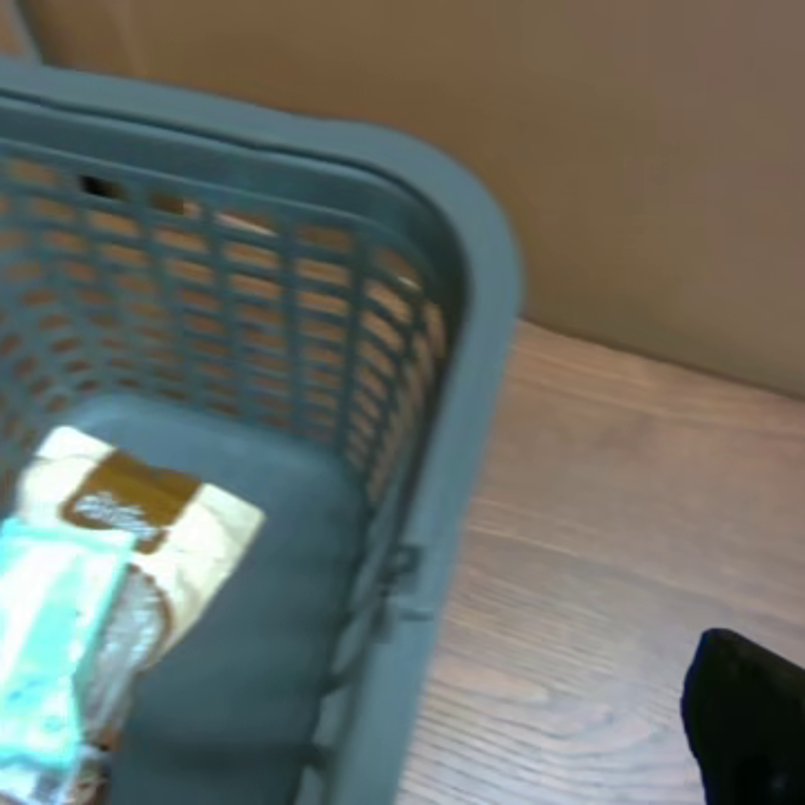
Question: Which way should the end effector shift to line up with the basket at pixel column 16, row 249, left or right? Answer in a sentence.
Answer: For alignment with the basket at pixel column 16, row 249, the direction of travel is left.

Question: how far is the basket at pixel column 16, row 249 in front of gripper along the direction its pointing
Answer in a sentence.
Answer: The basket at pixel column 16, row 249 lies ahead of the gripper tips, along the gripper axis, by 11.9 in.

